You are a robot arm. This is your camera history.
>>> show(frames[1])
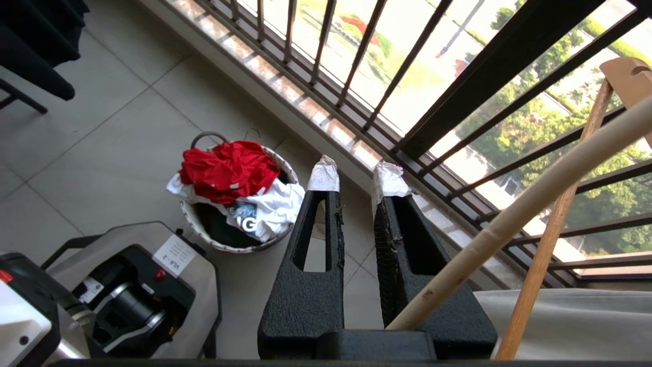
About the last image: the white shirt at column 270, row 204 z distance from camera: 1.03m.
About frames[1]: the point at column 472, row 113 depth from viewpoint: 0.85m.
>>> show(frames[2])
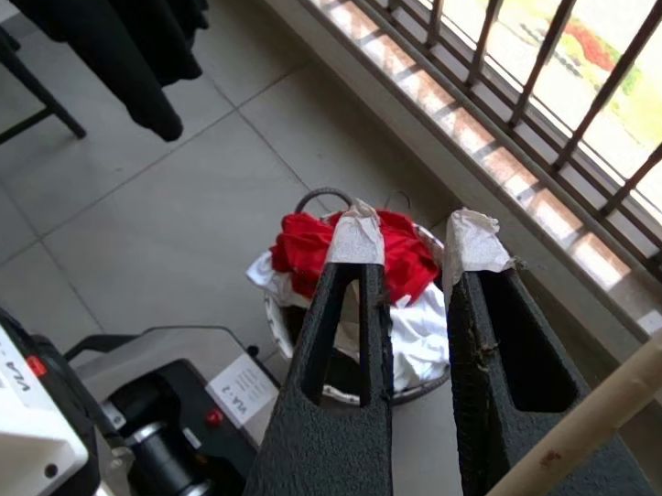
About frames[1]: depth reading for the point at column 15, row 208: 1.27m.
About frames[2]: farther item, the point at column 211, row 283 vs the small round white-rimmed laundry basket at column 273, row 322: The point at column 211, row 283.
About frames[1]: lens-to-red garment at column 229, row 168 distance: 0.96m.
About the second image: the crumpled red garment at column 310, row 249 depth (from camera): 1.02m.
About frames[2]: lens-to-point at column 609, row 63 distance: 0.92m.
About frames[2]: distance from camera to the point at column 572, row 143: 1.08m.
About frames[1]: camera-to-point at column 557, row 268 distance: 1.09m.
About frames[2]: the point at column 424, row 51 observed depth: 1.28m.
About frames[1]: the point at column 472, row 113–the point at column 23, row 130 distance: 1.72m.
